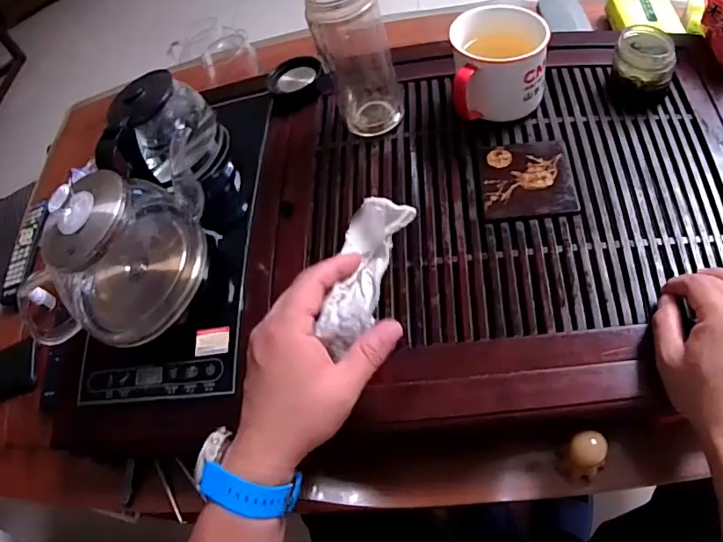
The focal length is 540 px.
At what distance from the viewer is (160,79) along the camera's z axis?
0.506 metres

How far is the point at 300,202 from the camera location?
0.527 metres

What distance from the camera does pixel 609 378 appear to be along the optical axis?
357 mm

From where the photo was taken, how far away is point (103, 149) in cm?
48.4

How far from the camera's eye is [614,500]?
986 millimetres

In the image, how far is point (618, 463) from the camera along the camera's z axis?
0.433 metres

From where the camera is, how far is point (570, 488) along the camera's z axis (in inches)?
16.12

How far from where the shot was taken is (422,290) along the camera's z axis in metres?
0.452

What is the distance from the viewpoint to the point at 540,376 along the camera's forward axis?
37.2 centimetres
